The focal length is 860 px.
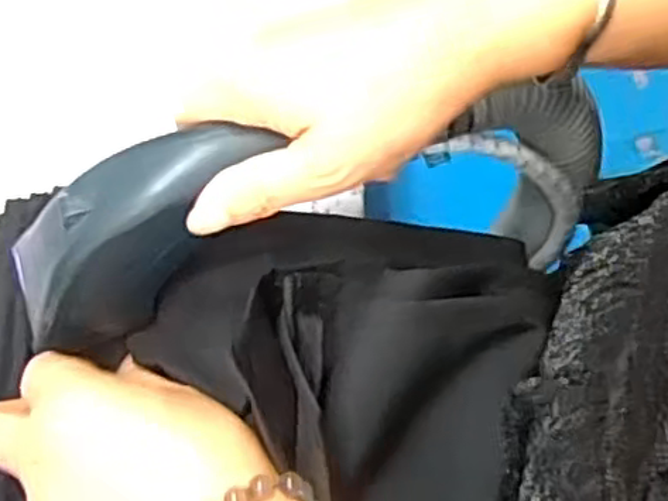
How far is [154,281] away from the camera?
0.372 m

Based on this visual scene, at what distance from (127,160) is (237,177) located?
0.047m

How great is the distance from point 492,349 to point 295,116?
0.126 metres

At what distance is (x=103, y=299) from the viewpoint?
36.2 cm

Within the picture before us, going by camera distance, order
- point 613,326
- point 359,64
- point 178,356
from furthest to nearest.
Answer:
point 178,356 → point 359,64 → point 613,326

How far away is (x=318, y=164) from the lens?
30.9cm

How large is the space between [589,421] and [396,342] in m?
0.084

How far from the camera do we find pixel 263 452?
0.997 ft

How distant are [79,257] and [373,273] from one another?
4.98 inches

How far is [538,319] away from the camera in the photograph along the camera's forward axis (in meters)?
0.364

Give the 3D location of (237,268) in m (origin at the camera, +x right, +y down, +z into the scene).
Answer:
(-0.044, 0.008, 0.390)

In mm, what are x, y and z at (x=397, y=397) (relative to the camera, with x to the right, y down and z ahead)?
(25, 58, 340)

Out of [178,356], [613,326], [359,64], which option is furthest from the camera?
[178,356]

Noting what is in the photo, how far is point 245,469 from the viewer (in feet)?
0.967

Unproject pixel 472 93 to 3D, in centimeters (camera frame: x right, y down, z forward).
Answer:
(4.9, -5.6, 30.7)

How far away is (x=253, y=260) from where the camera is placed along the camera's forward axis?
0.391 meters

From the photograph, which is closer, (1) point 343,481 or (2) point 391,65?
(2) point 391,65

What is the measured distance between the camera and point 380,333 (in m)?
0.336

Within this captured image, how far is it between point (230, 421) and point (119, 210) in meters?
0.092

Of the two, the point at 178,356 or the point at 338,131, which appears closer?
the point at 338,131

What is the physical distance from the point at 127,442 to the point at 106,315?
0.284 feet

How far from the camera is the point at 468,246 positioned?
1.307 feet

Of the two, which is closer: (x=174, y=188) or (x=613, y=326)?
(x=613, y=326)
